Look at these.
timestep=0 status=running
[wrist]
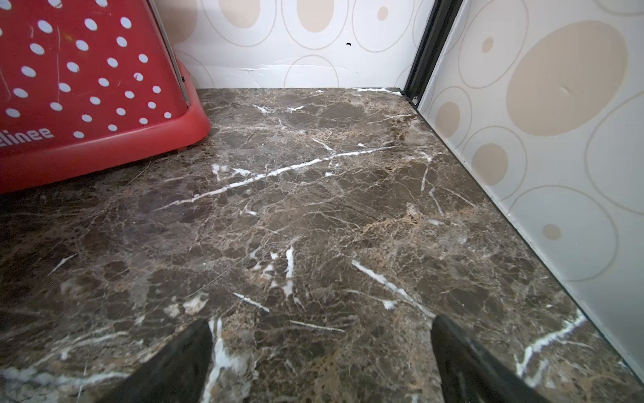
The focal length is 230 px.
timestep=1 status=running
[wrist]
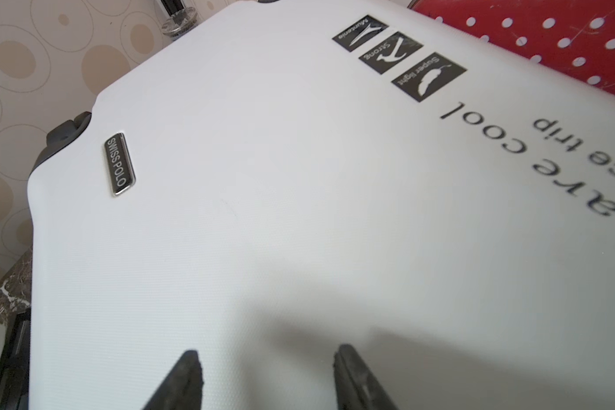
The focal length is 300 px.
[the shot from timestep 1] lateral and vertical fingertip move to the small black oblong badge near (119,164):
103 millimeters to the left, 14 millimeters up
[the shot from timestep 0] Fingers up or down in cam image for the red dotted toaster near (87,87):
up
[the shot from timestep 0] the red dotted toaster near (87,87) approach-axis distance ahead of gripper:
149 millimeters
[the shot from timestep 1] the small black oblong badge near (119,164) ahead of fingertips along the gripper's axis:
128 millimeters
